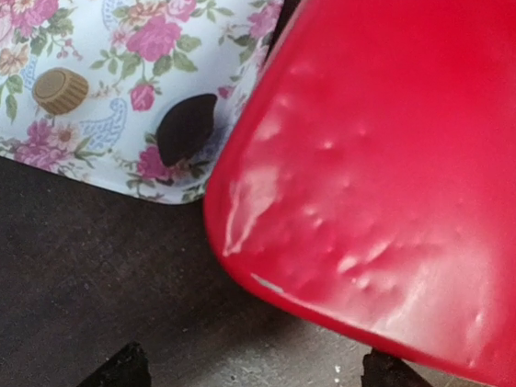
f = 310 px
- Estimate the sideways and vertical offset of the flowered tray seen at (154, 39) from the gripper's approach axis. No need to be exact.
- Left 5 cm; up 10 cm.
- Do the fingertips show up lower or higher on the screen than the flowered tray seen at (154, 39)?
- Lower.
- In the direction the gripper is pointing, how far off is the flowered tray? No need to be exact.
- 8 cm.
